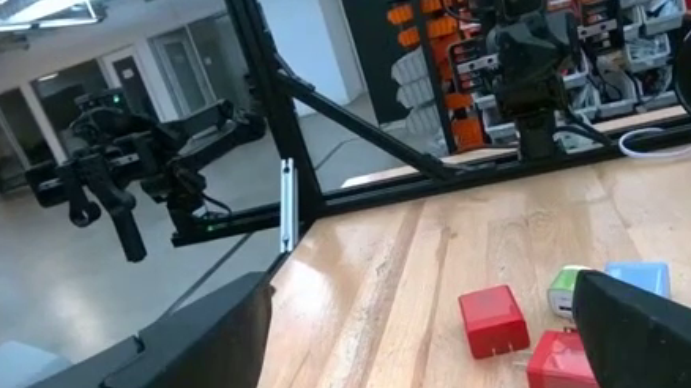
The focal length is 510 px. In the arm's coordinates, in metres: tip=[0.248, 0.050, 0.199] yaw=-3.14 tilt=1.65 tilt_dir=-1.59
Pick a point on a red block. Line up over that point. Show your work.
Red block: at (489, 311)
Where the gripper would land: below the image
Offset right in the image ≈ 0.035 m
Offset up in the image ≈ 0.258 m
Image right, in the arm's axes = (cos(yaw), sin(yaw)) = (cos(-3.14), sin(-3.14)) = (-1.000, -0.002)
Image up, in the arm's axes = (-sin(yaw), cos(yaw)) = (0.002, -1.000)
Move = offset right × image right + offset up × image up = 0.035 × (-1.000, -0.002) + 0.258 × (0.002, -1.000) = (-0.034, -0.258) m
Target = tip + move = (0.248, 0.050) + (-0.034, -0.258) = (0.214, -0.208) m
Length of the move = √((-0.034)² + (-0.258)²) = 0.260 m
Lined up to begin with (within 0.02 m)? 0.260 ≥ 0.02, so no
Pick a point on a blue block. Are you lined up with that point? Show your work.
Blue block: at (647, 275)
Where the gripper would land: below the image
Offset right in the image ≈ 0.154 m
Offset up in the image ≈ 0.249 m
Image right, in the arm's axes = (cos(yaw), sin(yaw)) = (cos(-3.14), sin(-3.14)) = (-1.000, -0.002)
Image up, in the arm's axes = (-sin(yaw), cos(yaw)) = (0.002, -1.000)
Move = offset right × image right + offset up × image up = 0.154 × (-1.000, -0.002) + 0.249 × (0.002, -1.000) = (-0.154, -0.249) m
Target = tip + move = (0.248, 0.050) + (-0.154, -0.249) = (0.094, -0.199) m
Length of the move = √((-0.154)² + (-0.249)²) = 0.293 m
Lined up (within 0.02 m)? 0.293 ≥ 0.02, so no
